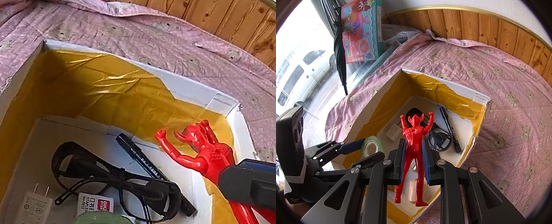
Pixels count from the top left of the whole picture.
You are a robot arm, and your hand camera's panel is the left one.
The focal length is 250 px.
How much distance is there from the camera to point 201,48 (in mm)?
618

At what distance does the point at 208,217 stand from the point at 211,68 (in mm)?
391

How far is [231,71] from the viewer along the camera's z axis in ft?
1.978

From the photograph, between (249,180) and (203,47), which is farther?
(203,47)

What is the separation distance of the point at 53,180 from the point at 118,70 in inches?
5.43

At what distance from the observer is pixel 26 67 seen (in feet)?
0.658

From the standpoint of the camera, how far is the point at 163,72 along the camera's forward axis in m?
0.253

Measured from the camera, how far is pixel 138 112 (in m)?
0.295

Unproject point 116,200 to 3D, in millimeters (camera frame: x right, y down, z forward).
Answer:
(-23, 99, 261)

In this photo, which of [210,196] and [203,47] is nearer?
[210,196]

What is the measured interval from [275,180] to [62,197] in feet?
0.686

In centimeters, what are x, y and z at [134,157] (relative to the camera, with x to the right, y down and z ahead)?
(-0.4, 5.7, 30.5)

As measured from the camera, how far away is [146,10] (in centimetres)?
56.8

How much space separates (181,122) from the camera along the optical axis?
0.299 meters

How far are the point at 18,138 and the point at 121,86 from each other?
0.122 meters

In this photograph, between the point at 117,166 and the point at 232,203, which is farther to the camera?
the point at 117,166

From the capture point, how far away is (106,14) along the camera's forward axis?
21.99 inches
